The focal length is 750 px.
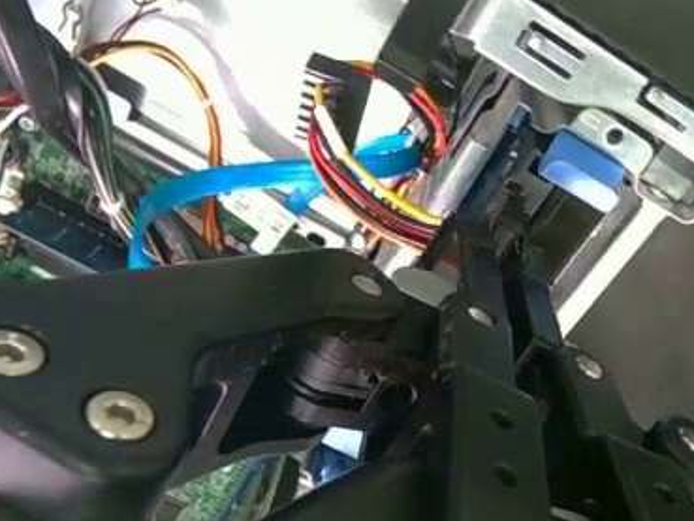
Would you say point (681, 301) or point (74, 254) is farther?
point (74, 254)

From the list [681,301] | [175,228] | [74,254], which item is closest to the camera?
[681,301]

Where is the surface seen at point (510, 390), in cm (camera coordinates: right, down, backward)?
(2.1, 1.7, -9.5)

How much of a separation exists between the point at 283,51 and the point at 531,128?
0.17 m

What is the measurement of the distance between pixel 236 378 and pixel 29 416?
0.100 feet

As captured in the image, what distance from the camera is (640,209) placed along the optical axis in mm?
153

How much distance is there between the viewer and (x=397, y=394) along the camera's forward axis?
11.1cm

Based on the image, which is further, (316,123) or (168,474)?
(316,123)

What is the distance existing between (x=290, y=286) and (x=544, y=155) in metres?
0.07

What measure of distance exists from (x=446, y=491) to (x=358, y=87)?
0.11 meters

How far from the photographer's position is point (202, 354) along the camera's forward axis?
0.09 metres

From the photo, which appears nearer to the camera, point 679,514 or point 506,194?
point 679,514

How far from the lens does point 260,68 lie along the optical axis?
1.029ft

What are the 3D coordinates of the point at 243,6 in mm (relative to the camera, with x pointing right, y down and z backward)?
(-39, -99, -305)

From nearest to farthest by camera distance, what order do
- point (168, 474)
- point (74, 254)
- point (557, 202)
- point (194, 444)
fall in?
point (168, 474), point (194, 444), point (557, 202), point (74, 254)

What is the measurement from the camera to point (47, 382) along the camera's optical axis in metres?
0.07

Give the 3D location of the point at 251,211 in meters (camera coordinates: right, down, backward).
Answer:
(-0.034, -0.017, -0.278)

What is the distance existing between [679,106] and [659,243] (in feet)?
0.55

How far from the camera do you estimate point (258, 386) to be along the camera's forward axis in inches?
4.20

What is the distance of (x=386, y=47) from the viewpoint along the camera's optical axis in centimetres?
13.5

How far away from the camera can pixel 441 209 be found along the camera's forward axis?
167 mm

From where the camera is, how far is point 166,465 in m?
0.07
